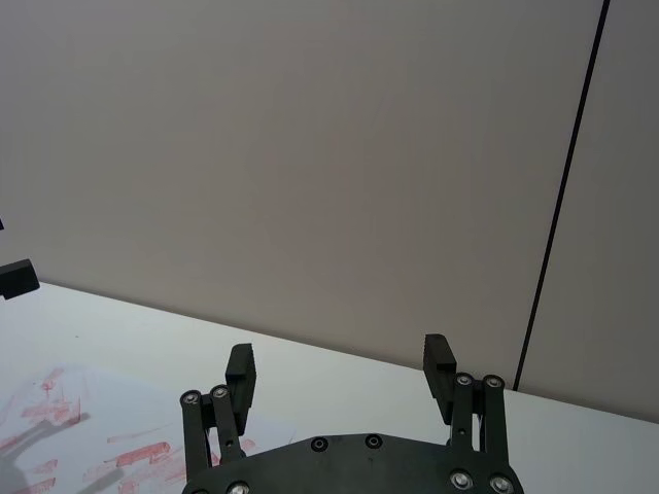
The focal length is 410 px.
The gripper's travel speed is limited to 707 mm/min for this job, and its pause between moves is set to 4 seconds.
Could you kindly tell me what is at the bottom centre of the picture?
A black robot gripper
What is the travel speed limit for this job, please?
707 mm/min
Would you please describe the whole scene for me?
A black two-fingered gripper is held open over a white table, with a plain greyish wall behind it. A white sheet with red smears lies at the lower left, and part of a black object shows at the left edge. A thin dark line runs down the wall on the right.
What is the distance between the camera and the paper at 61,413? [cm] Number only.
37.4
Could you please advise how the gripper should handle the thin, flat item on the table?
Pinch it gently by an edge and lift slowly so it doesn't crease or tear.
Please tell me the depth of the spot at 301,382 as seen from the camera. [cm] Number only.
42.3
